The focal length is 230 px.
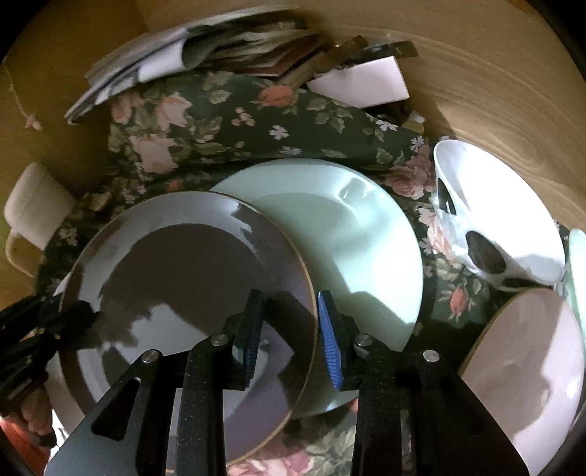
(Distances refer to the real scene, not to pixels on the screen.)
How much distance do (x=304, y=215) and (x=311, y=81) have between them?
0.334 ft

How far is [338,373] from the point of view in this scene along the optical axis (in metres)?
0.07

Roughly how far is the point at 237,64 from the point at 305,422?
0.22 metres

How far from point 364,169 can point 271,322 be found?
12.3 cm

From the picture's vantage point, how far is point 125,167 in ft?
0.66

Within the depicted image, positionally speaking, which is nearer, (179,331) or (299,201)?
(179,331)

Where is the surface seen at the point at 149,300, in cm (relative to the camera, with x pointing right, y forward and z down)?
(-9.6, 13.3, 4.0)

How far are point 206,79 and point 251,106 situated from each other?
0.04m

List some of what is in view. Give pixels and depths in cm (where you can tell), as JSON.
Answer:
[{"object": "glossy grey-brown plate", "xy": [175, 264], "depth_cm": 14.4}, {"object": "pale green plate", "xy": [348, 238], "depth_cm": 15.0}, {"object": "pinkish dish", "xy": [530, 366]}, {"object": "cream mug", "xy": [33, 216]}]

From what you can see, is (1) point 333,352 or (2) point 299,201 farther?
(2) point 299,201

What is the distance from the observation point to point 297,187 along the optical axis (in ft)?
0.55

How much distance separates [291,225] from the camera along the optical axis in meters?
0.16

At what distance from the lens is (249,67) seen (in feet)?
0.35

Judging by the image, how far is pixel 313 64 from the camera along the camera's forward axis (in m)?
0.12

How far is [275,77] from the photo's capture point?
11.0cm

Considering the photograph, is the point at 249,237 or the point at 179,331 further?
the point at 249,237

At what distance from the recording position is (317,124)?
0.12 m

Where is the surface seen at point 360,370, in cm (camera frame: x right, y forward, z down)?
(2.4, 6.4, 4.3)
